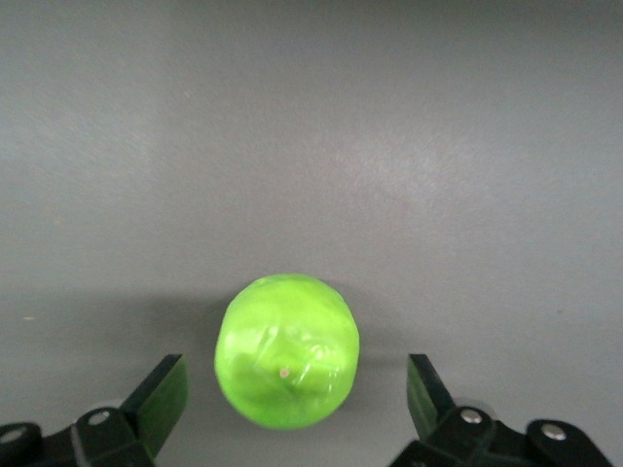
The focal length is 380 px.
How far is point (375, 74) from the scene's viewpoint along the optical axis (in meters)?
0.236

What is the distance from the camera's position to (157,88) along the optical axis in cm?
23.2

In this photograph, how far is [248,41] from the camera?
23.4 cm

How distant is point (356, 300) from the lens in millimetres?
236

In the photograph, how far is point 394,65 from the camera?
0.236 metres

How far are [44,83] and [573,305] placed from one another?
0.362 metres

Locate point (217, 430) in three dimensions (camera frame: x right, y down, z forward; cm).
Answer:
(-6.0, 12.2, 23.4)

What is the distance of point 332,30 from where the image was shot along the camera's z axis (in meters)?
0.235

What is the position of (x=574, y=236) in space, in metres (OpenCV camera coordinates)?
(0.167, 0.001, 0.240)

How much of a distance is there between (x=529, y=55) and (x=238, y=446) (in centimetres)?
30.8

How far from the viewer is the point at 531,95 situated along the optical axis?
0.784ft

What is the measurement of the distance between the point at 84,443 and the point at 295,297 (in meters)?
0.096

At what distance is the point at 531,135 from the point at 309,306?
0.184 m

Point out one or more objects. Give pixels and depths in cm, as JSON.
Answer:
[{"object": "apple", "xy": [286, 350], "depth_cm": 16.2}]

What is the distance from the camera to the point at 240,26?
0.234 meters
